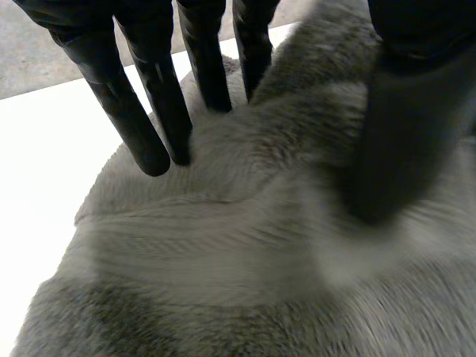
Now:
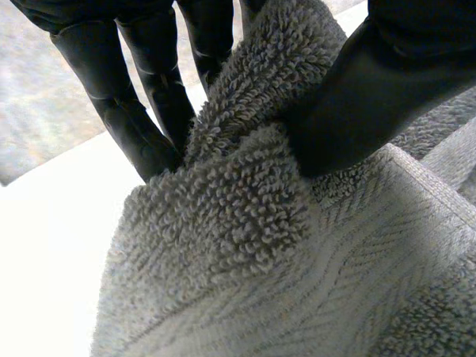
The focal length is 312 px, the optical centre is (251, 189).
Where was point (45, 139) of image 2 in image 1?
out of view
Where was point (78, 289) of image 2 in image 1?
out of view
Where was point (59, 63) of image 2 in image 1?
out of view
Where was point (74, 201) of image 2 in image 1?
out of view
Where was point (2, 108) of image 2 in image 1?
out of view
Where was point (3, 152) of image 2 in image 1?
out of view
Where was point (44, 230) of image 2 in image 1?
out of view
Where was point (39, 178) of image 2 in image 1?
out of view
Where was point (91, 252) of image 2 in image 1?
out of view
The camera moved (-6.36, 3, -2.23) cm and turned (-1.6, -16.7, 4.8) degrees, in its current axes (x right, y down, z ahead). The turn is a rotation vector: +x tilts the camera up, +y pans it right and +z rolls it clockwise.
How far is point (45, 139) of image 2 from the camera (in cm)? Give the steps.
Same point in image 1: out of view, so can't triangulate
Estimated depth ~ 64.1 cm
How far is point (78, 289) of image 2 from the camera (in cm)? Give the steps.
Same point in image 1: out of view, so can't triangulate
Estimated depth ~ 41.4 cm
